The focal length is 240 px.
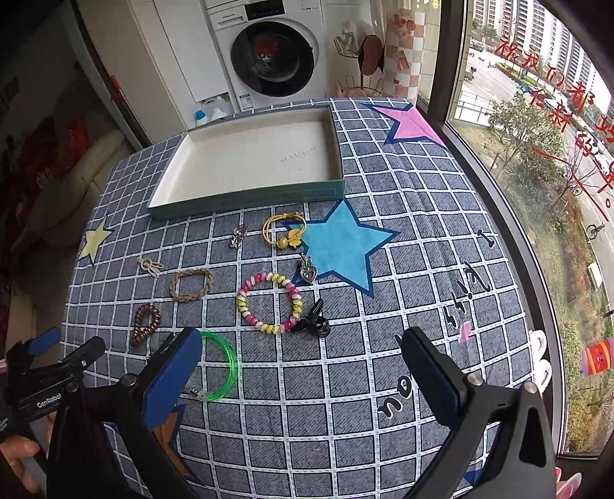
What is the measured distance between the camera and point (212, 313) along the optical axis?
0.820 ft

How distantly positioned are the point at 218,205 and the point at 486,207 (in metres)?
0.991

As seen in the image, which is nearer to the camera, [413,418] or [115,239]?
[413,418]

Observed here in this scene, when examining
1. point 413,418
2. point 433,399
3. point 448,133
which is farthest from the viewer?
point 448,133

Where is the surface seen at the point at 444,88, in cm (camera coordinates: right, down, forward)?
(70.1, -84.3, 75.0)

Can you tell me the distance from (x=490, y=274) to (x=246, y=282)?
29.4 centimetres

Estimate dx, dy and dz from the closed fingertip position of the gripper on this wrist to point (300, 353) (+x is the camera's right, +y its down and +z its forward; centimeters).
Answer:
(-0.1, 5.3, 9.0)

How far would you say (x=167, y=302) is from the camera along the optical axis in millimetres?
263

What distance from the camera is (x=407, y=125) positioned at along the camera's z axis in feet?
1.186

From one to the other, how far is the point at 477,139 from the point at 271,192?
124.1 cm

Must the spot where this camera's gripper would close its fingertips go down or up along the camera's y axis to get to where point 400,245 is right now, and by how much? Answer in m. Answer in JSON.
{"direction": "up", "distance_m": 0.055}

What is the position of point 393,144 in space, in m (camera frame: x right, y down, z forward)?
(0.155, -0.195, 0.335)

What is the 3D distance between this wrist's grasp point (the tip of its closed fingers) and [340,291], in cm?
12.1

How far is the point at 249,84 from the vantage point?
107.3 cm

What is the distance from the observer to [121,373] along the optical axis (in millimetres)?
224

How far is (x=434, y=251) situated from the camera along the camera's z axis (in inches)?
9.63

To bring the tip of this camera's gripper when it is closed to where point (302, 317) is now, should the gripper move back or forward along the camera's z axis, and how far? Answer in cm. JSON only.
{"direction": "forward", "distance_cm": 10.6}

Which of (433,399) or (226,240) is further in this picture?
(226,240)

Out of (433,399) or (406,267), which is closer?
(433,399)

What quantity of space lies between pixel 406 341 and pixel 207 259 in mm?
253

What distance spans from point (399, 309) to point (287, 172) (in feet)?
0.784

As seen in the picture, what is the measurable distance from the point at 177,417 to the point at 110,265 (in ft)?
0.904

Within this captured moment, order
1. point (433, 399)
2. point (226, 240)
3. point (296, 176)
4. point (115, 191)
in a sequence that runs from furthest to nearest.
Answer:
point (115, 191), point (296, 176), point (226, 240), point (433, 399)

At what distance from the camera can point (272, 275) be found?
0.255 metres

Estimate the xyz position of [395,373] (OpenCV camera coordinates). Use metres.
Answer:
(0.091, 0.108, 0.197)

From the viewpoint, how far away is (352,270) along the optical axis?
9.90 inches

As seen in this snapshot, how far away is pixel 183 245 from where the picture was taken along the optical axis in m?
0.299
